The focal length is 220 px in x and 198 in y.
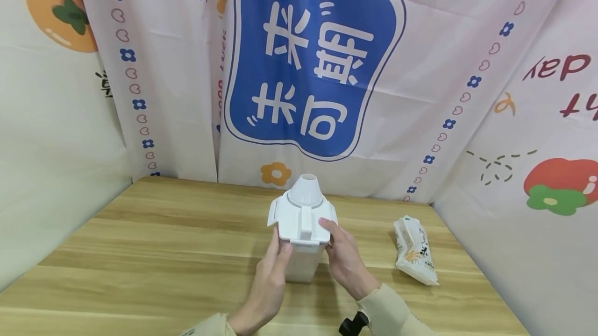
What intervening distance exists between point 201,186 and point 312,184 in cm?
42.8

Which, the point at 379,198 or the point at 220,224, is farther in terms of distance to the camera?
the point at 379,198

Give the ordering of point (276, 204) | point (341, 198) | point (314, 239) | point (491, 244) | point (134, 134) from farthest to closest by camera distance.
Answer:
point (341, 198)
point (134, 134)
point (491, 244)
point (276, 204)
point (314, 239)

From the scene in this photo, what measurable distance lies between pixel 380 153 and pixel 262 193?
40.8 centimetres

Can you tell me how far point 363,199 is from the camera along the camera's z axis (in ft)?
2.69

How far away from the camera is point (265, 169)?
728 millimetres

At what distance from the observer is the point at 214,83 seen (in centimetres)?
60.3

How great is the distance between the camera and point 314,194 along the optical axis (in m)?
0.48

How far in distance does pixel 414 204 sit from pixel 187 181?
80.4cm

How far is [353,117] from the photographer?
0.64 m

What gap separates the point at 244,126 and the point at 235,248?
0.36 m

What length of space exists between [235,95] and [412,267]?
0.63 metres

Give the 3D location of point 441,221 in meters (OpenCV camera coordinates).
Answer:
(0.450, 0.195, 0.749)

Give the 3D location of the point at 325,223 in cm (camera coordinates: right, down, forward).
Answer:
(3.6, 11.5, 42.4)

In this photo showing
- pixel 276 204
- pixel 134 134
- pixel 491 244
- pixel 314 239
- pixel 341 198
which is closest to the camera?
pixel 314 239

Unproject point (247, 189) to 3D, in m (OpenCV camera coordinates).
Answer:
(-0.195, 0.078, 0.745)

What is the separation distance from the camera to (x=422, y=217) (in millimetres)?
767

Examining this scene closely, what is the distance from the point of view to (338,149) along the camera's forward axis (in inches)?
26.77

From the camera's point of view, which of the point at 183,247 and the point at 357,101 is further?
the point at 357,101

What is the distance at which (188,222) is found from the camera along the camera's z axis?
0.58m

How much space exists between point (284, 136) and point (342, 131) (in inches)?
6.69

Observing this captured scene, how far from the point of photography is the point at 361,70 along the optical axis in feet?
1.90

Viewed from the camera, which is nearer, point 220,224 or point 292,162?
point 220,224
